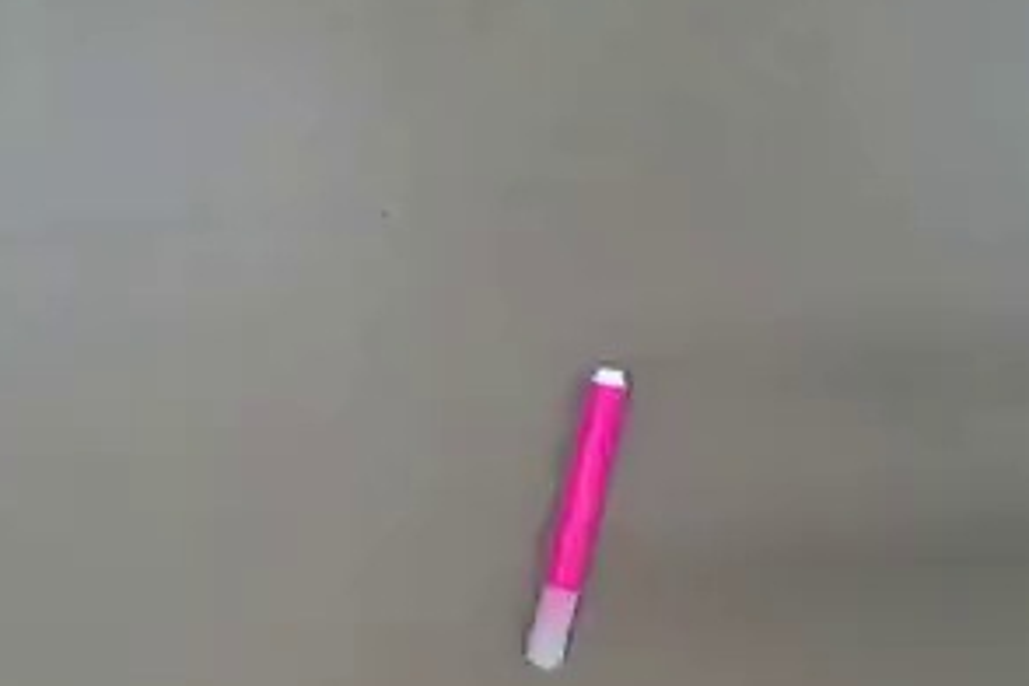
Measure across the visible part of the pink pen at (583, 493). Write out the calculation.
Physical span: about 13.3 cm
Edge pixels: (544, 666), (612, 369)
Span in pixels = sqrt((612 - 544)^2 + (666 - 369)^2) = 305 px
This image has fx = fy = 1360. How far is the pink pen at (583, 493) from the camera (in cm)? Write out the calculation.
Depth = focal length * physical span / span in pixels = 1360 * 13.3 / 305 = 59.3 cm
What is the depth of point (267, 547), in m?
0.596
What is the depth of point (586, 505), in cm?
58.0
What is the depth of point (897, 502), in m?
0.589
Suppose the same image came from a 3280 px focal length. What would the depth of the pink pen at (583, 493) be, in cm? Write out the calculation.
Depth = focal length * physical span / span in pixels = 3280 * 13.3 / 305 = 143.0 cm
